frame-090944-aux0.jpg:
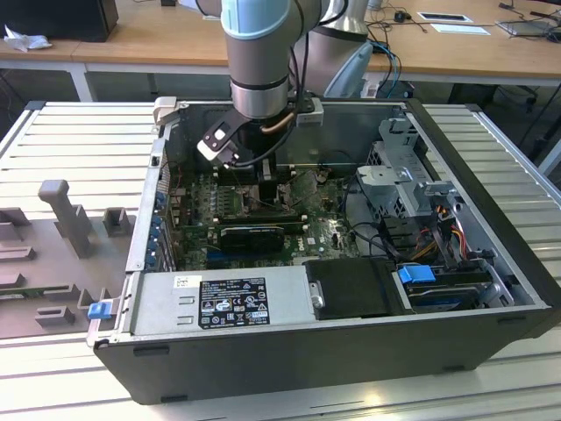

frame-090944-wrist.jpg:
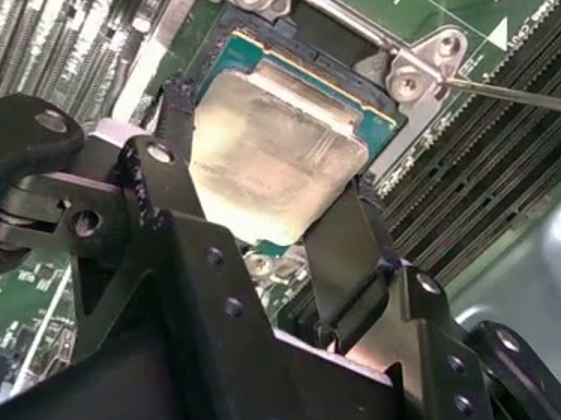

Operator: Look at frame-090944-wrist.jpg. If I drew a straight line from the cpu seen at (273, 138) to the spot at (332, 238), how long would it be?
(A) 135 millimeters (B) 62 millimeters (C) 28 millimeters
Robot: C
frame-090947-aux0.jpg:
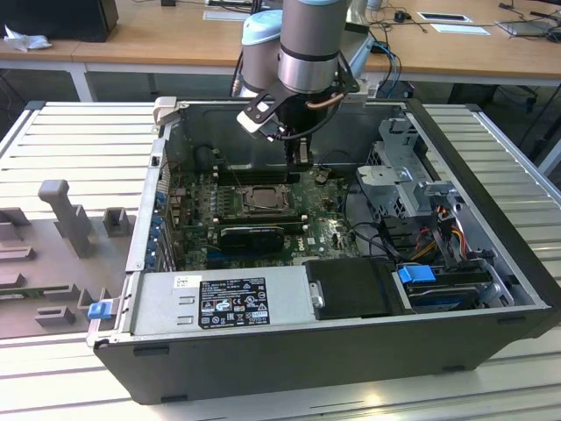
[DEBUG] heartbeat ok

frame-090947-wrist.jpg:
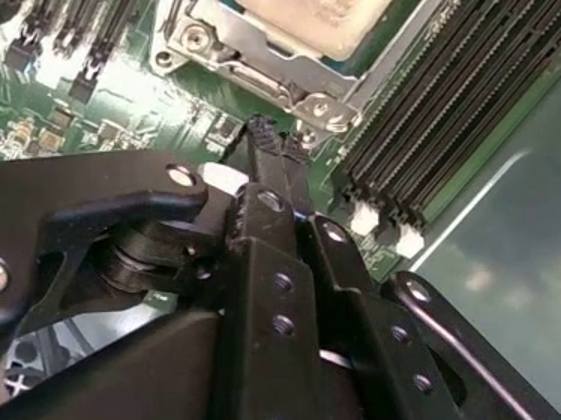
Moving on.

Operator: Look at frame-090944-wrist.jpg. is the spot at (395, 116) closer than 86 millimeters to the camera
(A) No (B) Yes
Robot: A
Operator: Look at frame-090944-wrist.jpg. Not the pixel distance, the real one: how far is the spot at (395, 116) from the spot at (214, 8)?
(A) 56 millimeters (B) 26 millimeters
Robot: A
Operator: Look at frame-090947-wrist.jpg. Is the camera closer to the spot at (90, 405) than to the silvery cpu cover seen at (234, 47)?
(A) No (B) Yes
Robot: B
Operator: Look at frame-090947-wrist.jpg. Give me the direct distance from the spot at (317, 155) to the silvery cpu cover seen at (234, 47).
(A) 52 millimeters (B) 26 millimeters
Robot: A
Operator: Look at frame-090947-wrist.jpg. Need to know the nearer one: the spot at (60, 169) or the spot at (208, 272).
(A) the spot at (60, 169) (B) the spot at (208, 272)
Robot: A
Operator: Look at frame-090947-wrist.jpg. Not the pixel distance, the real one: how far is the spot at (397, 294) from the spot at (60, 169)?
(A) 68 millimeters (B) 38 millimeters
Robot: A
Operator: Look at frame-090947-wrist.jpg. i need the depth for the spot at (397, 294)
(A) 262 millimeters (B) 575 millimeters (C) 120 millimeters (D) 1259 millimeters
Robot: C
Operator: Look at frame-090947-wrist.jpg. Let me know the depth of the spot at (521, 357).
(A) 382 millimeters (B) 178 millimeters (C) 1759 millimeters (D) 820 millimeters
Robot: B
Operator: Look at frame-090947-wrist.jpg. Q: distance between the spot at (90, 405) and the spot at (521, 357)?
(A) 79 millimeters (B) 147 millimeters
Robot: B
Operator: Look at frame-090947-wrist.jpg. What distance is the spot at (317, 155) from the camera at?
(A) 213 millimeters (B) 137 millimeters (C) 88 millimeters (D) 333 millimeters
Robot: A
